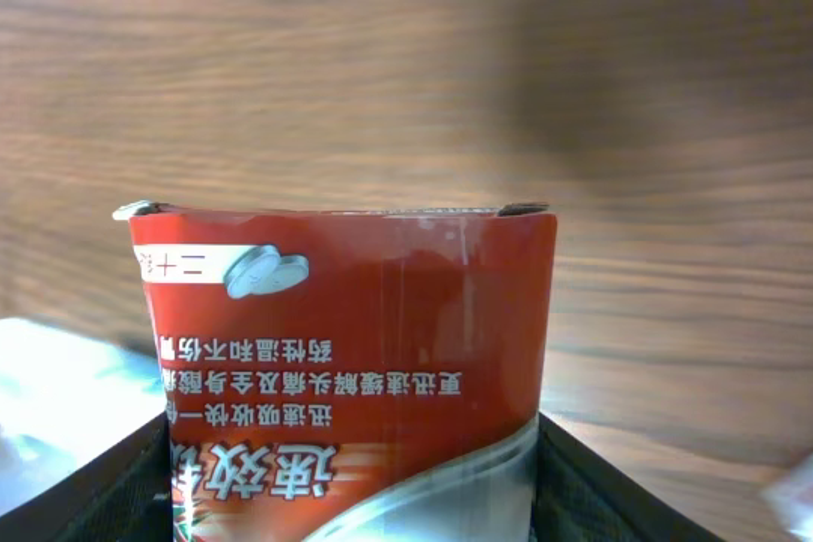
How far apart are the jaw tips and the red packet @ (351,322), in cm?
3.6
